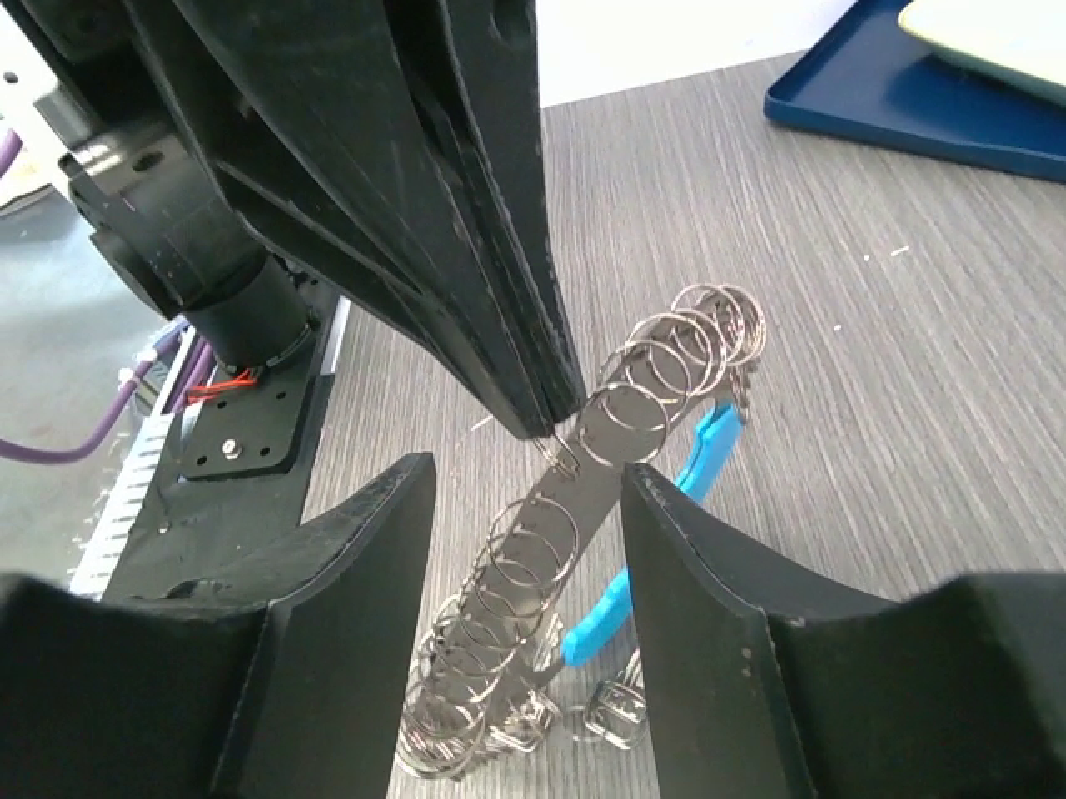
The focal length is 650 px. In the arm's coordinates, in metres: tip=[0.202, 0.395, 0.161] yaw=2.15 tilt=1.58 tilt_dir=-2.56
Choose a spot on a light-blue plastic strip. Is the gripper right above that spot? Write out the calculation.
Light-blue plastic strip: pixel (598, 621)
Where the gripper would land: (523, 477)
Error right in the image ≈ 0.004 m
Error up in the image ≈ 0.008 m, ignoring height (the point only appears below the landing spot because of the viewpoint)
Image right, in the arm's axes = (cos(yaw), sin(yaw)) = (cos(2.15), sin(2.15)) = (-0.547, 0.837)
Image up, in the arm's axes = (-sin(yaw), cos(yaw)) = (-0.837, -0.547)
Move = error right × image right + error up × image up = 0.004 × (-0.547, 0.837) + 0.008 × (-0.837, -0.547) = (-0.009, -0.001) m
Goal = tip + move = (0.202, 0.395) + (-0.009, -0.001) = (0.193, 0.394) m
Length of the move = √((-0.009)² + (-0.001)²) = 0.009 m
Lined up (within 0.02 m)? 0.009 < 0.02, so yes
